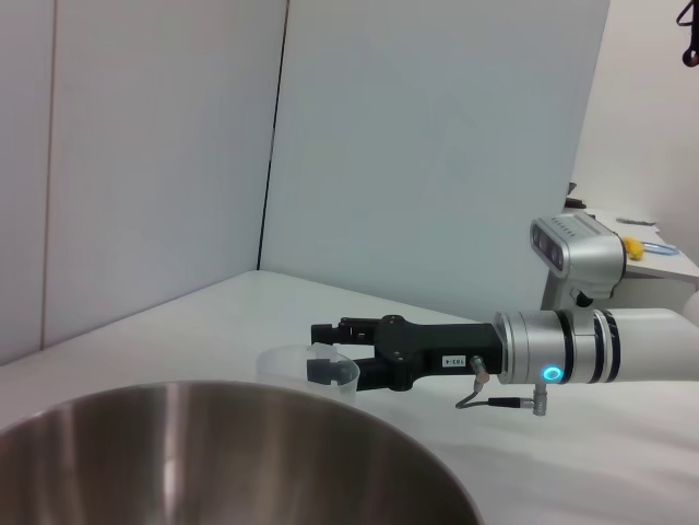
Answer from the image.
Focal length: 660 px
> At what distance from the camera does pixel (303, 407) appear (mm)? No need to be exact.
387
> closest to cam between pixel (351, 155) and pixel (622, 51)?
pixel (351, 155)
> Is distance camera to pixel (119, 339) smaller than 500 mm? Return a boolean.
False
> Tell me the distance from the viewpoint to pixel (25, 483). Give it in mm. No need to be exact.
313
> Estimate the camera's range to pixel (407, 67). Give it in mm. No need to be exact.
866
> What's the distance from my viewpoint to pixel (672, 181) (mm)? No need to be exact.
2529
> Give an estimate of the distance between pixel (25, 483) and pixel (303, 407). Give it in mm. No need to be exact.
146
